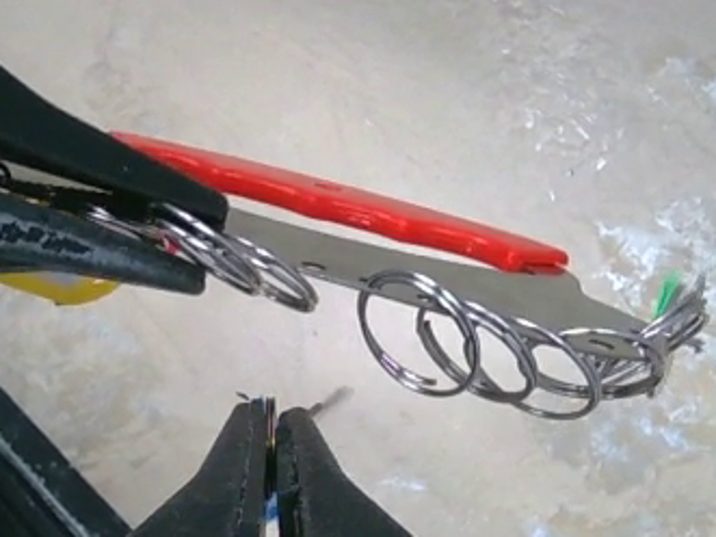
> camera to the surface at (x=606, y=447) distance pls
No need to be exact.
0.38 m
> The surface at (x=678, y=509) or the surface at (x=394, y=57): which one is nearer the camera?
The surface at (x=678, y=509)
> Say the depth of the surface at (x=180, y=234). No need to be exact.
0.14 m
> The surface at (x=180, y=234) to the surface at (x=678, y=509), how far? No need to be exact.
0.30 m
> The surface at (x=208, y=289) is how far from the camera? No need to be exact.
0.47 m
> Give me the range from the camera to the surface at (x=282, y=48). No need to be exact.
0.49 m
